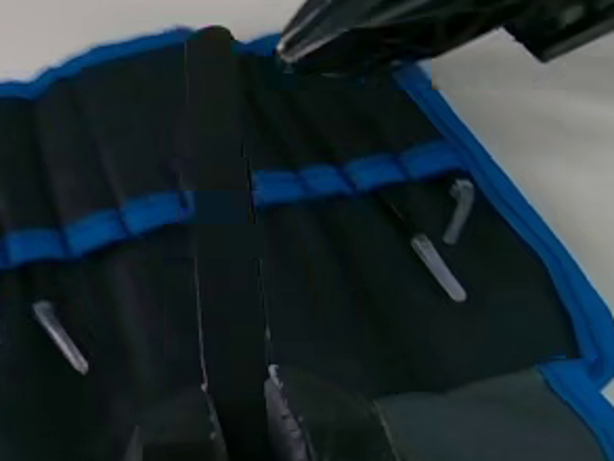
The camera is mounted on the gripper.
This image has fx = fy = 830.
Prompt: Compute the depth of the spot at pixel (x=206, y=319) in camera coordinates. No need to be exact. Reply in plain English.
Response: Measured from the camera, the spot at pixel (x=206, y=319) is 99 millimetres away.

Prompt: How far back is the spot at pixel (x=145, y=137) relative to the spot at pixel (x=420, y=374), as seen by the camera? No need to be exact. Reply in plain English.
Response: Taking the spot at pixel (x=420, y=374) as the reference, the spot at pixel (x=145, y=137) is farther away by 39 millimetres.

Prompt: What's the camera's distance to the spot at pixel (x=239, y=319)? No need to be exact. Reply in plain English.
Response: The range from the camera to the spot at pixel (x=239, y=319) is 98 millimetres.

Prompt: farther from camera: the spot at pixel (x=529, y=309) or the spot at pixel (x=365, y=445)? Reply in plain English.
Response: Of the spot at pixel (x=529, y=309) and the spot at pixel (x=365, y=445), the more distant from the viewpoint is the spot at pixel (x=529, y=309).

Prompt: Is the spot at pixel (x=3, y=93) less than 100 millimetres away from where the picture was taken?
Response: No.

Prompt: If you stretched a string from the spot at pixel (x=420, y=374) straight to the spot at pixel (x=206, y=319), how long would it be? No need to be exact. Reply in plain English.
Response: Straight-line distance, the spot at pixel (x=420, y=374) to the spot at pixel (x=206, y=319): 135 millimetres.

